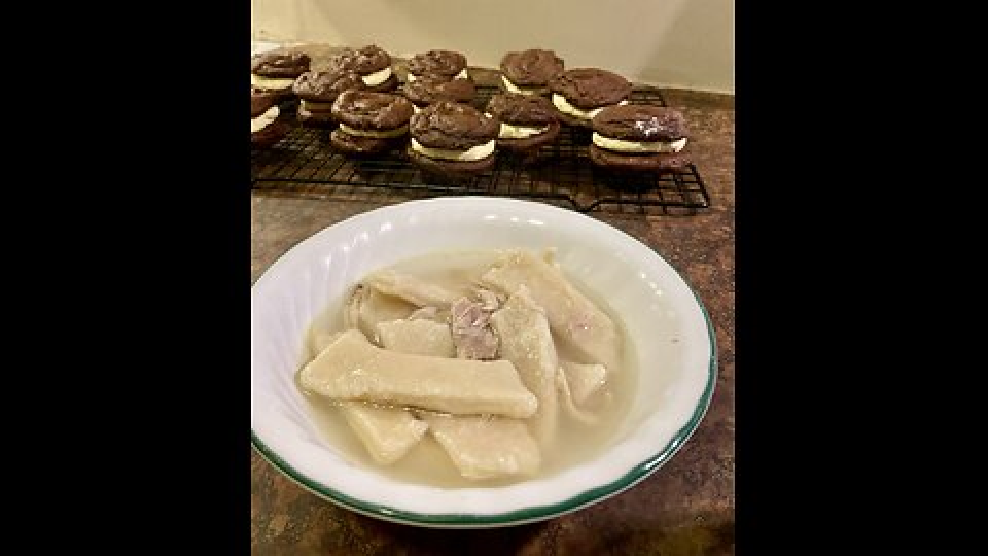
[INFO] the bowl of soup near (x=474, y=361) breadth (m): 0.206
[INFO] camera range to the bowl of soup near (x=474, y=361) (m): 0.367
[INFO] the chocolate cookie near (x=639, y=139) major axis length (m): 0.068
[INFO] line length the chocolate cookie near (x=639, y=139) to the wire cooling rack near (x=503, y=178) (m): 0.109
